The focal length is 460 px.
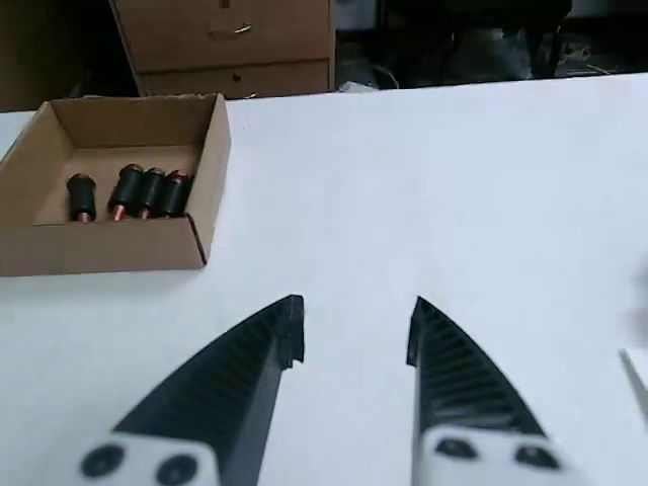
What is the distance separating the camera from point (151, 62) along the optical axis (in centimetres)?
119.2

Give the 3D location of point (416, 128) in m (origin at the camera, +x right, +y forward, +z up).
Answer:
(0.077, 0.422, 0.106)

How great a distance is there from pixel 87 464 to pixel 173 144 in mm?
373

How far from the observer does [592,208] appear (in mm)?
351

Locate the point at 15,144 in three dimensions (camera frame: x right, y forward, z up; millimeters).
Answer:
(-243, 350, 76)

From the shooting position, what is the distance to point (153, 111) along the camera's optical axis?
39.5cm

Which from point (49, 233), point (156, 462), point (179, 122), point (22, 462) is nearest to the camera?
point (156, 462)

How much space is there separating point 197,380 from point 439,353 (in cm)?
5.4

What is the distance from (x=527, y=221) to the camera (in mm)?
342

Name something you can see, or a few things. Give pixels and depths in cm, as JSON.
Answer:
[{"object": "box", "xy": [102, 248], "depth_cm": 29.9}]

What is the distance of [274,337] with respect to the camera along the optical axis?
0.114 m

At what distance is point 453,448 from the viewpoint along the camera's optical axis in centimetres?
7.8

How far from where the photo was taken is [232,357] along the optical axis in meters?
0.106

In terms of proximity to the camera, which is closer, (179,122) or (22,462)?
(22,462)

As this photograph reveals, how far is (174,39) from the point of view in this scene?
1.153 meters

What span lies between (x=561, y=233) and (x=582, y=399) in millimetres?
128

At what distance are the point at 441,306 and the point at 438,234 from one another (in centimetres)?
6.3

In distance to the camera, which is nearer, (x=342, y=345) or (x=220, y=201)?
(x=342, y=345)
